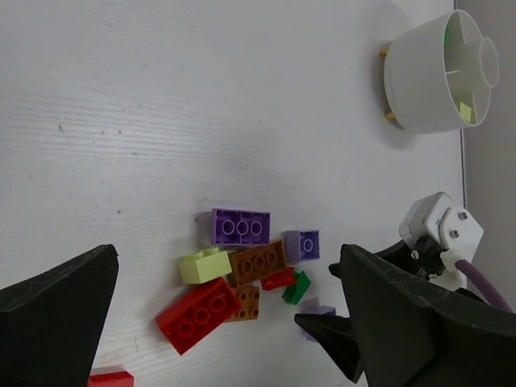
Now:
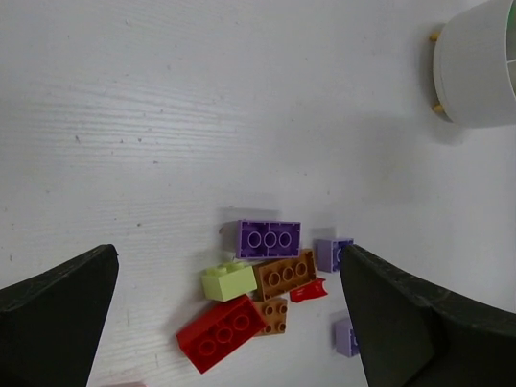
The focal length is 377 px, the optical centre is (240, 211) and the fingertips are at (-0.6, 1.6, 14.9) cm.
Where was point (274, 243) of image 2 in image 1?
[246, 231]
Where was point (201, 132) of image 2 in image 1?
[177, 127]
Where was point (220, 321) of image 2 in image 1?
[197, 302]
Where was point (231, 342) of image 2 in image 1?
[208, 323]
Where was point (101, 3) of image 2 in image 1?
[84, 4]
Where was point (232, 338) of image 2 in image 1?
[209, 319]
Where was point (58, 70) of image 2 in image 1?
[41, 64]
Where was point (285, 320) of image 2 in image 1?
[258, 306]
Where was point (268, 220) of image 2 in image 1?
[240, 209]
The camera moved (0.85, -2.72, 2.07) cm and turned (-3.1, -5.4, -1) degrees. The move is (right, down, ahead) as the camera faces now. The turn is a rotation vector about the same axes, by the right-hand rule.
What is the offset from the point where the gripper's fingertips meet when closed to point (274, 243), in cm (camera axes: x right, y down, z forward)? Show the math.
Same point in image 1: (246, 231)
Lens distortion: small
With the camera's turn undone = (246, 231) rotated by (3.1, 5.4, 1) degrees = (281, 211)
Disparity in y = 211 - 243 = -32 px
Pixels from centre = 211 - 211 = 0 px
Depth = (focal length × move down - pixels from centre × move ahead) / disparity = (377 × (-2.72) - 0 × 2.07) / (-32) = (-1025.44 - 0) / (-32) = -1025.44 / (-32) = 32.0 cm
Right of the camera = (x - centre x) × depth / focal length = (274 - 240) × 32.0 / 377 = 2.9 cm
Down from the camera = (y - centre y) × depth / focal length = (243 - 211) × 32.0 / 377 = 2.7 cm
Offset = (right, down, depth) - fingertips = (2.9, 2.7, 32.0) - (-0.6, 1.6, 14.9) = (3.5, 1.1, 17.1) cm
Is that point where the fingertips would close? no
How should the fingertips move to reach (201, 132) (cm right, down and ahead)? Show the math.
Same point in image 1: (177, 127)
Lens distortion: small
With the camera's turn undone = (177, 127) rotated by (3.1, 5.4, 1) degrees = (214, 106)
Disparity in y = 106 - 132 = -26 px
Pixels from centre = 106 - 211 = -105 px
Depth = (focal length × move down - pixels from centre × move ahead) / disparity = (377 × (-2.72) - (-105) × 2.07) / (-26) = (-1025.44 - (-217.35)) / (-26) = -808.09 / (-26) = 31.1 cm
Right of the camera = (x - centre x) × depth / focal length = (201 - 240) × 31.1 / 377 = -3.2 cm
Down from the camera = (y - centre y) × depth / focal length = (132 - 211) × 31.1 / 377 = -6.5 cm
Offset = (right, down, depth) - fingertips = (-3.2, -6.5, 31.1) - (-0.6, 1.6, 14.9) = (-2.6, -8.1, 16.2) cm
Is that point where the fingertips would close? no
